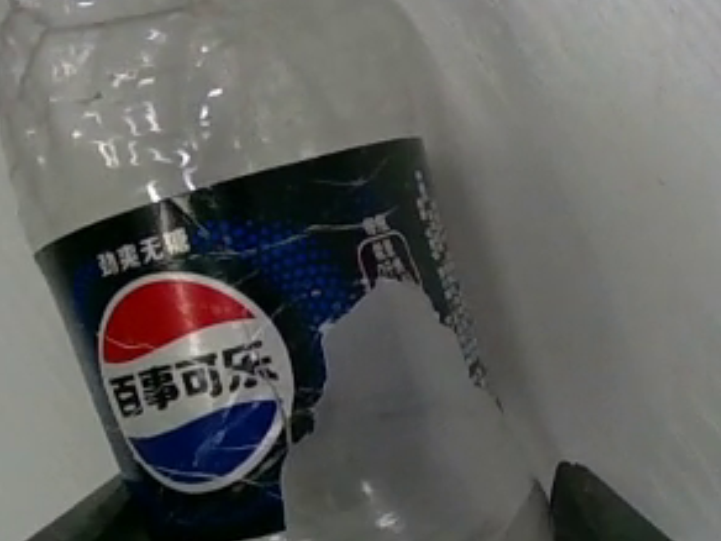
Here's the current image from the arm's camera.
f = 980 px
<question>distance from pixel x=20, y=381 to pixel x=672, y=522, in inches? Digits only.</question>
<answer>4.8</answer>
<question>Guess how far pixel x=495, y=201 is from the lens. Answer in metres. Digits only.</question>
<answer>0.154</answer>
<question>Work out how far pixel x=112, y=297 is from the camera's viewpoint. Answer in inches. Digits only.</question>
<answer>4.5</answer>
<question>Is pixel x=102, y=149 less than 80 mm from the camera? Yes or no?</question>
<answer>no</answer>
